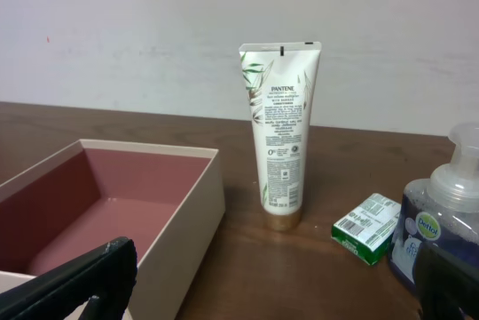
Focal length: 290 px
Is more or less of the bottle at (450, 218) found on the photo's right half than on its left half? more
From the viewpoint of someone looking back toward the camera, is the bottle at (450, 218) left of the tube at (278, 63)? yes
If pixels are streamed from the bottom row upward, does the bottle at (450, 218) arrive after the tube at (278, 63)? no
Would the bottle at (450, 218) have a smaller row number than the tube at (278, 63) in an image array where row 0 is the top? no
